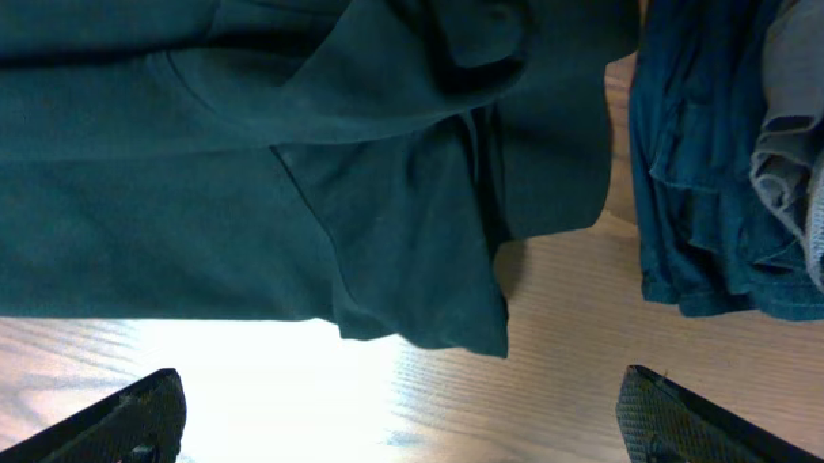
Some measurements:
Q1. What up/down adjustment of the end effector, in its own frame, centers it on the soft black garment seen at (253,160)? Roughly is fine.
A1. up by 13 mm

Q2. What's the sideways correction so the jaws line up with the soft black garment seen at (253,160)? Roughly is fine.
A2. left by 79 mm

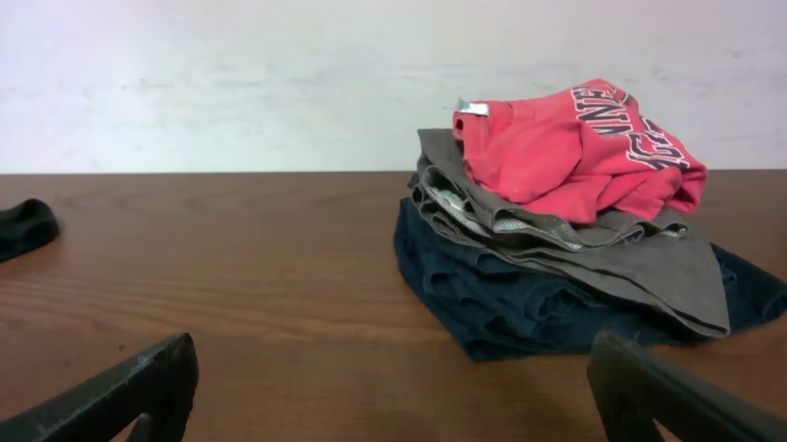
Q3. What's the sideways correction so the jaws line up with the navy cloth seen at (518,312)? Roughly is fine.
A3. right by 95 mm

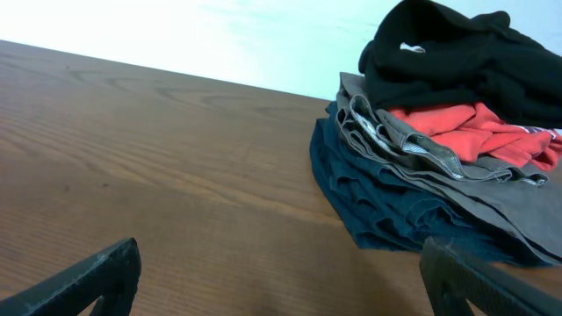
Q4. What's the sideways correction so the jaws line up with the navy cloth seen at (392,214)? Roughly is fine.
A4. right by 114 mm

